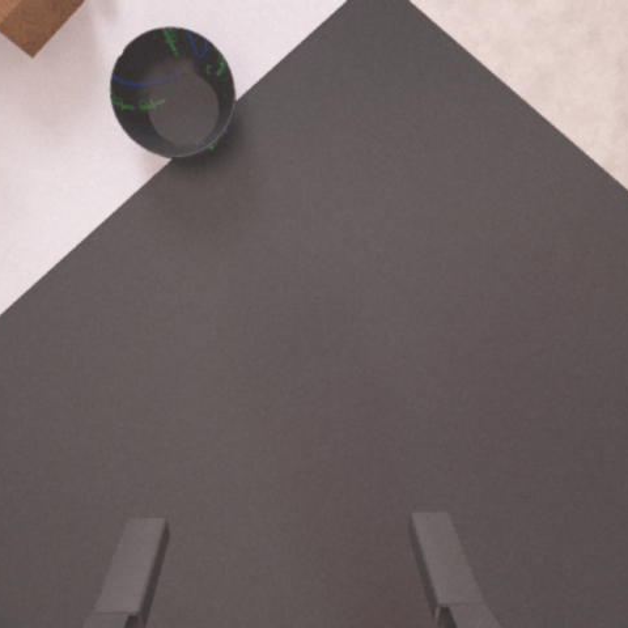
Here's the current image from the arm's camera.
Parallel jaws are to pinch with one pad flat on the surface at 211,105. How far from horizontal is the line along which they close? 88 degrees.
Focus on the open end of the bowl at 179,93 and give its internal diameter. 0.089 metres.
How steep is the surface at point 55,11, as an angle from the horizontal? 90 degrees.
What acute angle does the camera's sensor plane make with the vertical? 83 degrees.
